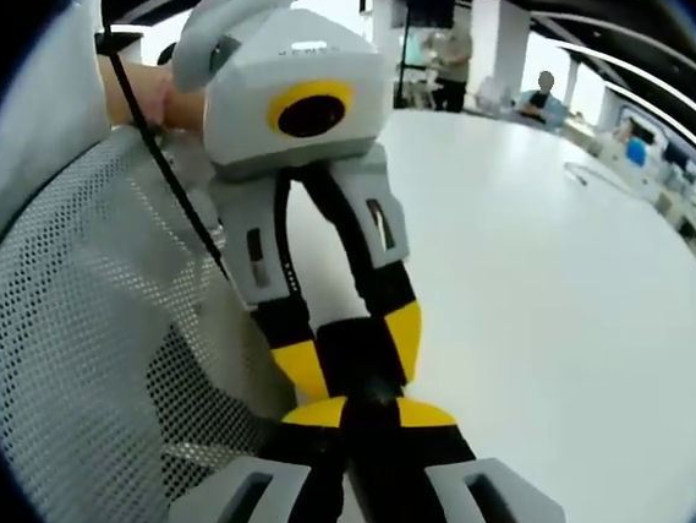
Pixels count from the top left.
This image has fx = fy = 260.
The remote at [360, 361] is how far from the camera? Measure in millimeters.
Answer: 123 millimetres.
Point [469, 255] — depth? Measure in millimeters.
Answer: 216 millimetres.
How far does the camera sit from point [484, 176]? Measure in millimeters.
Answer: 339 millimetres.
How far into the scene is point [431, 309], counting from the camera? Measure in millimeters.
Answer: 177 millimetres.
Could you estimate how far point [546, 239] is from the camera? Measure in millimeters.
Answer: 233 millimetres.
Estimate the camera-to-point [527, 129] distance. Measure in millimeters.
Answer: 713 millimetres.
